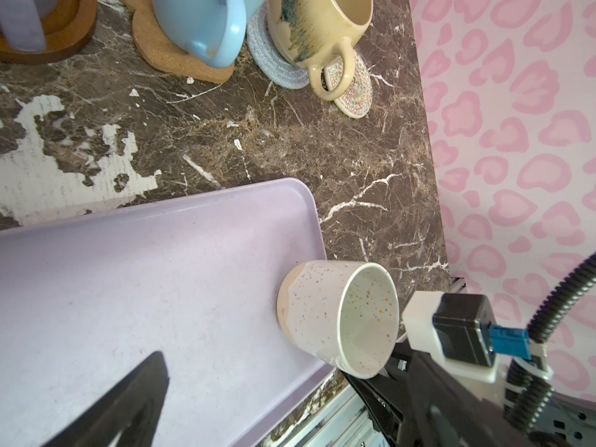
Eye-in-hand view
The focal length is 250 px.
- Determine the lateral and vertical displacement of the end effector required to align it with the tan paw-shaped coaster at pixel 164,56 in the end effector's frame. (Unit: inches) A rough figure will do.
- 4 inches to the left and 4 inches up.
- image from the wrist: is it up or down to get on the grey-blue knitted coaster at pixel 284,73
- Up.
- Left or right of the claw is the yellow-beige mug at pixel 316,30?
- Right.
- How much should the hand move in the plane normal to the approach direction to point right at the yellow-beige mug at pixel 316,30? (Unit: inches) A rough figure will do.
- 1 inch to the right and 5 inches up.
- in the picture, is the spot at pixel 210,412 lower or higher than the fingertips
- The spot at pixel 210,412 is lower in the picture.
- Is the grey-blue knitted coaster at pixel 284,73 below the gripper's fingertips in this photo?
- No.
